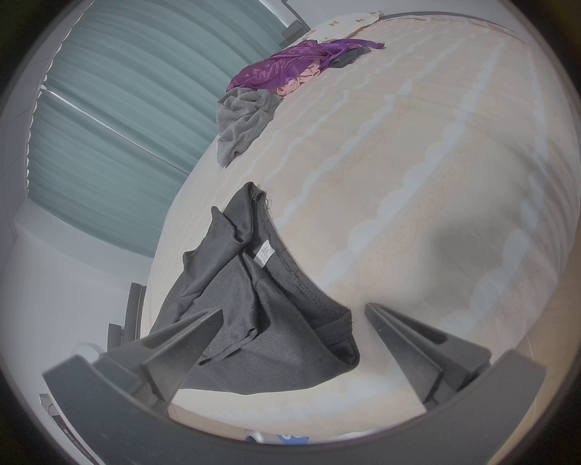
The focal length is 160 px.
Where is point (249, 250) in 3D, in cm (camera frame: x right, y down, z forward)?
(-4.5, 1.9, 16.7)

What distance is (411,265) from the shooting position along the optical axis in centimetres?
7.3

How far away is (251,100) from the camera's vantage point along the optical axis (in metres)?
0.302

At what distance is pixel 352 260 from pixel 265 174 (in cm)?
17.6

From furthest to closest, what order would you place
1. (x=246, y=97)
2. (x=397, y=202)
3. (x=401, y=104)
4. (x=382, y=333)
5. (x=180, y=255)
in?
(x=180, y=255)
(x=246, y=97)
(x=401, y=104)
(x=397, y=202)
(x=382, y=333)

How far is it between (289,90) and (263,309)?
1.630 feet

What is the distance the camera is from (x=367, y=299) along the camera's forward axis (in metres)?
0.083

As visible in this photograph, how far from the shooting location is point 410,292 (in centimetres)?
6.9

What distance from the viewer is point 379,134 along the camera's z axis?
119 millimetres

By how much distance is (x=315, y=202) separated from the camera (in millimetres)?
139

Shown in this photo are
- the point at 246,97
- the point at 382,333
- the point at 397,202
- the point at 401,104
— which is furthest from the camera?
the point at 246,97

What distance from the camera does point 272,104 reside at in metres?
0.339

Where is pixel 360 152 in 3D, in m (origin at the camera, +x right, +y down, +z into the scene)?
(0.064, -0.073, 0.126)

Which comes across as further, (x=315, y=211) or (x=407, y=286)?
(x=315, y=211)

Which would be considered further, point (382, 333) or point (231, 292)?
point (231, 292)

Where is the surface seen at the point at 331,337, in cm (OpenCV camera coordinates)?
(2.6, 6.5, 8.6)

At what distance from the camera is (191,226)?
15.17 inches

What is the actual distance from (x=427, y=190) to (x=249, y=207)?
6.89 inches

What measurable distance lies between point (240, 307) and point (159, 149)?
5.969ft

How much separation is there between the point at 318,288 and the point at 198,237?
297mm

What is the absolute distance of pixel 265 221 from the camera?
6.80 inches

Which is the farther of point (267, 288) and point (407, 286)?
point (267, 288)

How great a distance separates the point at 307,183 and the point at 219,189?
257 millimetres
